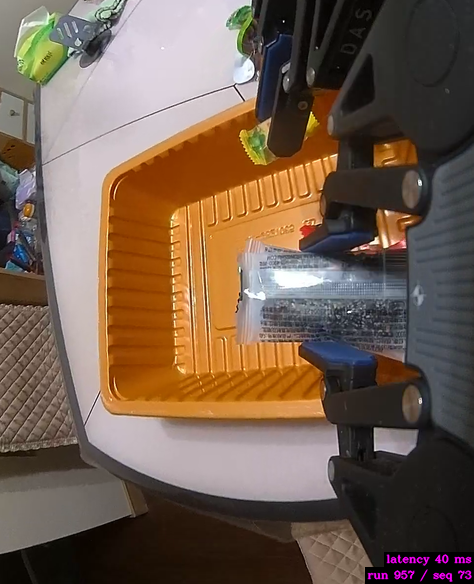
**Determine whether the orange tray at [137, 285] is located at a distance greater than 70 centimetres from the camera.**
no

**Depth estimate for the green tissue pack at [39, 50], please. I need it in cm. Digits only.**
54.5

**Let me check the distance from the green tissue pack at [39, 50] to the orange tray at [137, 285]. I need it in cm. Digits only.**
62.2

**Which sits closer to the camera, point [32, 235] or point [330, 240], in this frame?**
point [330, 240]

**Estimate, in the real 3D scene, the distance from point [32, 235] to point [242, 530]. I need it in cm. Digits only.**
117.8

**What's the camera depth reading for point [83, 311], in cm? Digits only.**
41.4

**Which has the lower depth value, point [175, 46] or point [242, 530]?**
point [175, 46]

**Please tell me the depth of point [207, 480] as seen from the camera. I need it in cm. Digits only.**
29.4

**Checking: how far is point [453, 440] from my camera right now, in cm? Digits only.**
4.9

